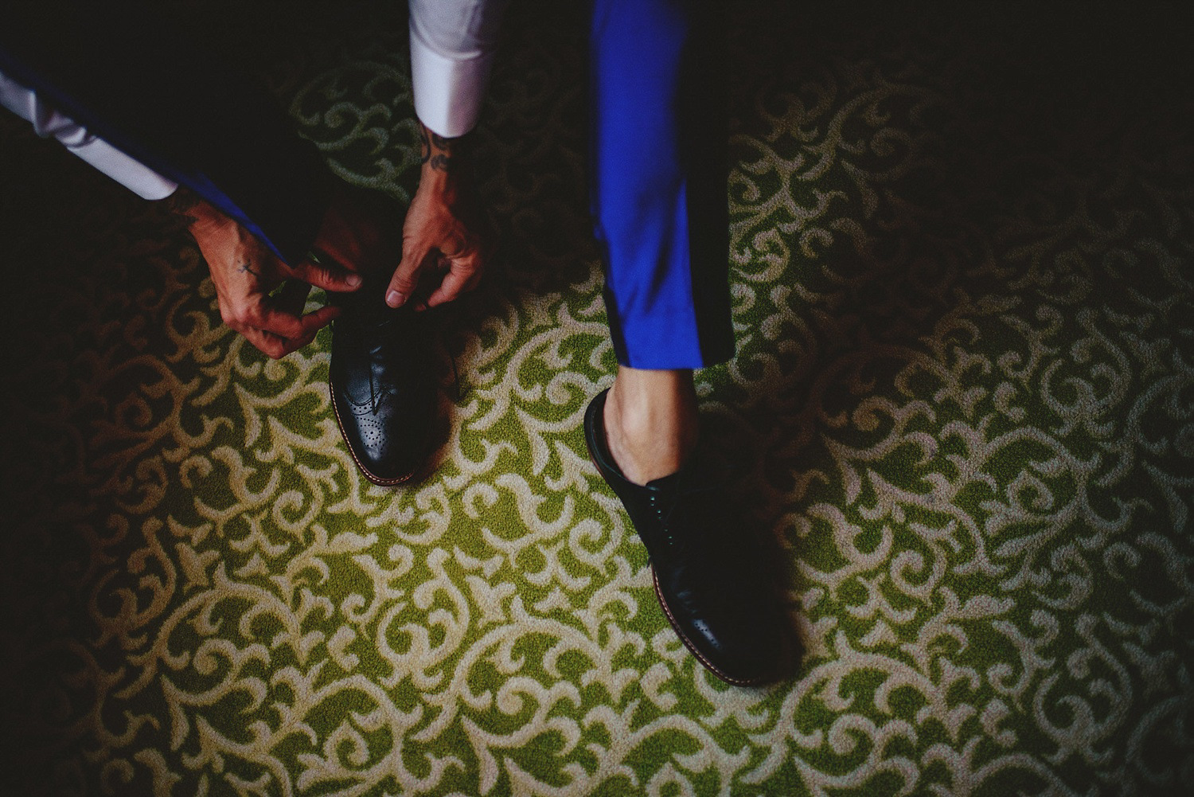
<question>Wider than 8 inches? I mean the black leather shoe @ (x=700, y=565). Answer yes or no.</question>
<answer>No</answer>
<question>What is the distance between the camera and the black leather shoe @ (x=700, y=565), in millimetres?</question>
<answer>About 639 millimetres from the camera.</answer>
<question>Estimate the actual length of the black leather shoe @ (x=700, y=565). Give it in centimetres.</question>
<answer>Roughly 27.0 centimetres.</answer>
